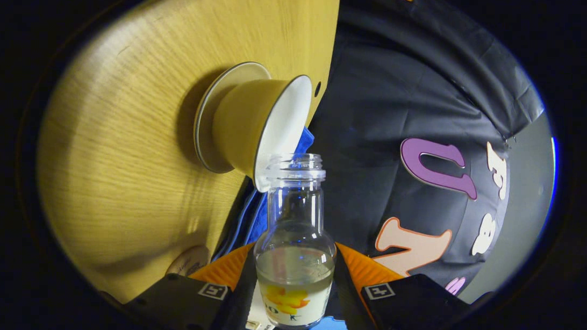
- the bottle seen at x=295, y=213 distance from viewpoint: 0.098 m
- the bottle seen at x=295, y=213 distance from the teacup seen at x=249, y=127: 0.063 m
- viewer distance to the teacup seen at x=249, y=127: 0.062 m
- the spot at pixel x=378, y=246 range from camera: 0.389 m
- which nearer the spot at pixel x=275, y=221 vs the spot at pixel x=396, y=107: The spot at pixel x=275, y=221
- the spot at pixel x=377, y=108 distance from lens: 0.508 m
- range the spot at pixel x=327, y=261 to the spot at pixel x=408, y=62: 0.762 m
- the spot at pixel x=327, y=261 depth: 0.091 m
